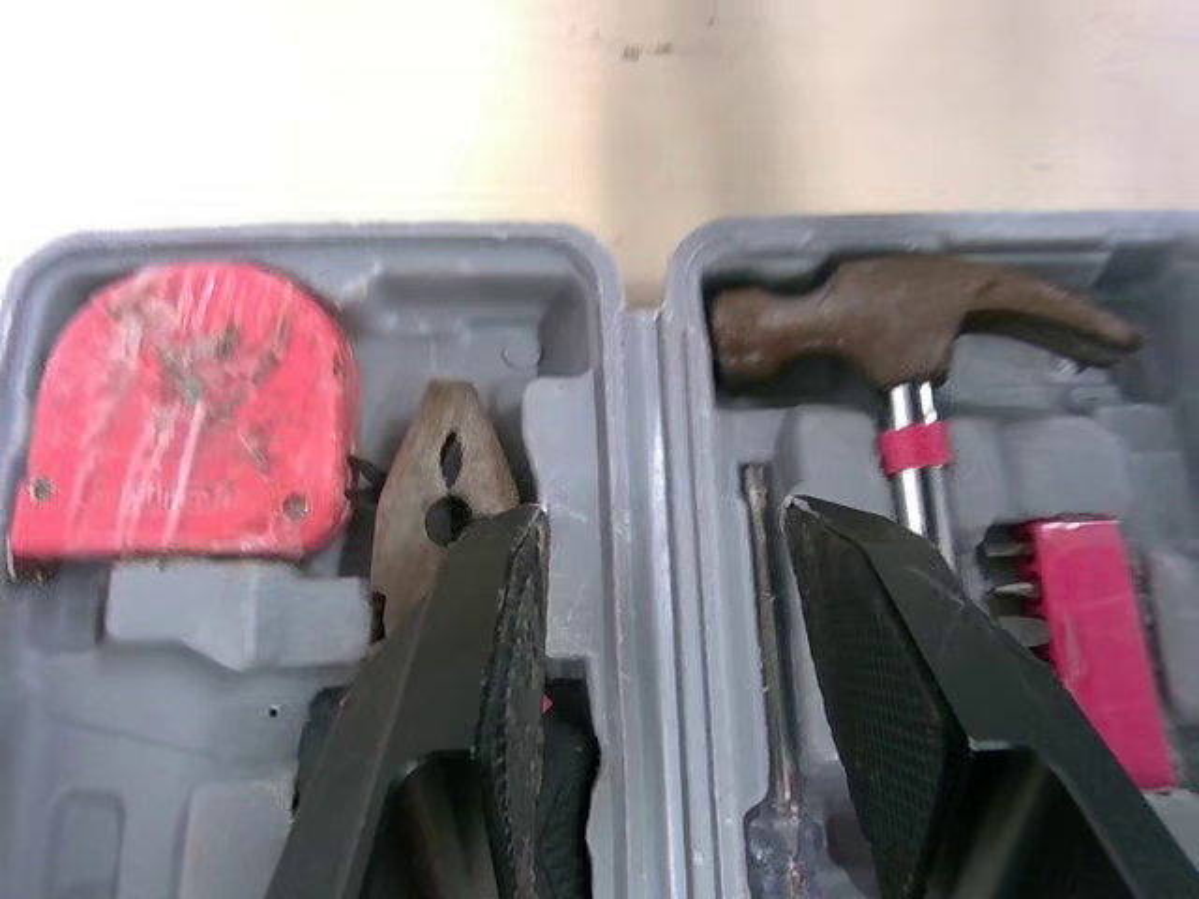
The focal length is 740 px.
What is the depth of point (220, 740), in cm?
12.5
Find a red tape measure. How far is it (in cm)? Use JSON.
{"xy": [178, 412], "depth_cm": 13.2}
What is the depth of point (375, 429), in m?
0.141
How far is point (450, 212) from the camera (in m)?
0.167
